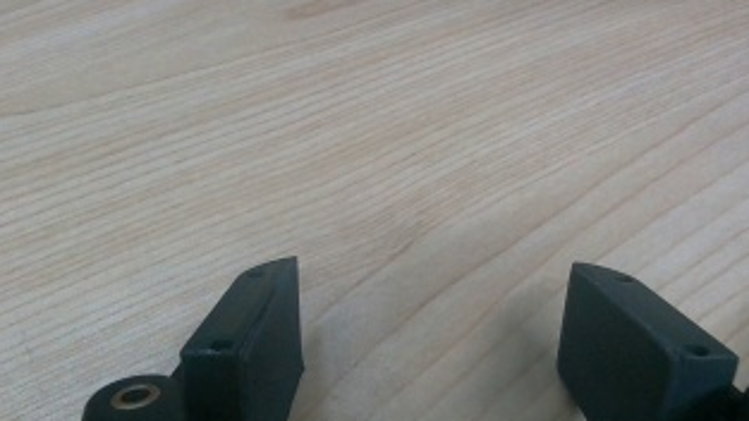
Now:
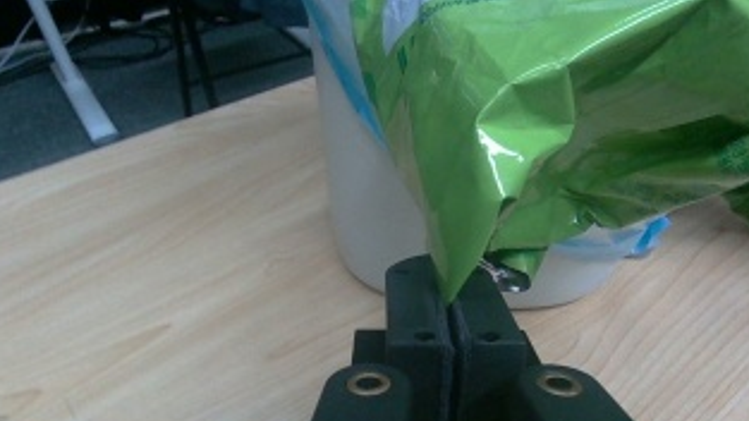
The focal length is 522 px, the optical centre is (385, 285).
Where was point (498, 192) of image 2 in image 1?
moved
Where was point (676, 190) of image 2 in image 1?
moved
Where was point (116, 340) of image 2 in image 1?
out of view
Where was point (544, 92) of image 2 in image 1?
moved
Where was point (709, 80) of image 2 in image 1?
out of view
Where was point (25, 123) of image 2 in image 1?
out of view
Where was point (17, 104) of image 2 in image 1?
out of view
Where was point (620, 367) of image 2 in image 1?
out of view
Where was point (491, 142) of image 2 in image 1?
out of view
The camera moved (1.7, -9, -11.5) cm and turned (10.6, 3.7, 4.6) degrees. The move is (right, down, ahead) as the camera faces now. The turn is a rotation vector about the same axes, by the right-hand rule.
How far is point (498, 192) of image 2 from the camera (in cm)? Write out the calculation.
Same point in image 1: it moved, so can't triangulate
Estimated depth: about 7.7 cm
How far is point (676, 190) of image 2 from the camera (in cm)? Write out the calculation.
Same point in image 1: it moved, so can't triangulate
Estimated depth: about 9.7 cm
